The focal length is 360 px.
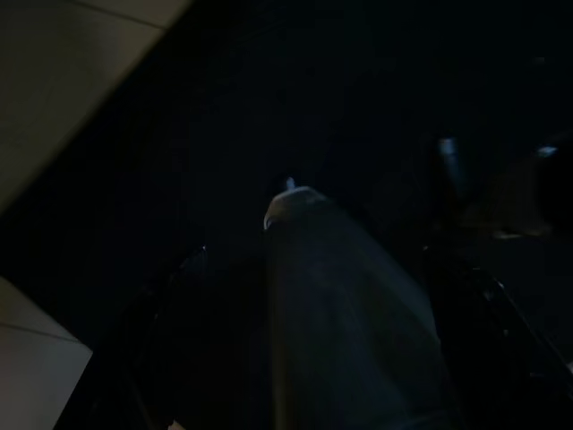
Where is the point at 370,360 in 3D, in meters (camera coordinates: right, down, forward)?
(0.024, 0.040, 0.100)

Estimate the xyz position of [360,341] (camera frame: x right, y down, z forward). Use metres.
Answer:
(0.022, 0.037, 0.106)

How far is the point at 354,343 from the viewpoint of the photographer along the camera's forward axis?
0.347 feet

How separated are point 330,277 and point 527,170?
259mm

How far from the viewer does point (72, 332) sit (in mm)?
606

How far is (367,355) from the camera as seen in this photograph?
0.334 feet

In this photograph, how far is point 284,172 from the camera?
1.809ft

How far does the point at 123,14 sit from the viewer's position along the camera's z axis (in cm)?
49.9

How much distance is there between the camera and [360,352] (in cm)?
10.3

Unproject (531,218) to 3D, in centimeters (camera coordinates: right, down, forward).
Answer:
(20.4, 0.0, 29.3)

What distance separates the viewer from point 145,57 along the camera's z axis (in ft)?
1.69

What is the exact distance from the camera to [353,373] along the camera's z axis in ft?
0.32

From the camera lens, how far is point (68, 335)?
1.991ft
